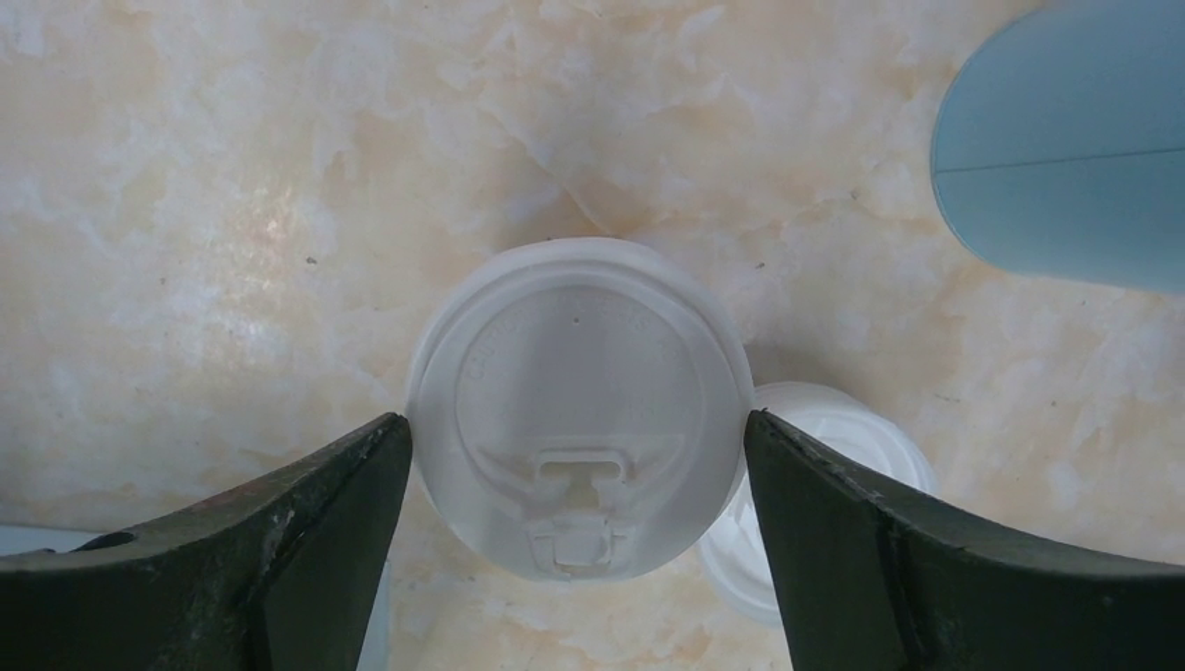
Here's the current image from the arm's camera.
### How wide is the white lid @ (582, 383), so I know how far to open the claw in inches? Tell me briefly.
Measured across, the white lid @ (582, 383) comes to 3.2 in.

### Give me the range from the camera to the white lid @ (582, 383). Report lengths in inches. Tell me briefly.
The camera depth at the white lid @ (582, 383) is 5.6 in.

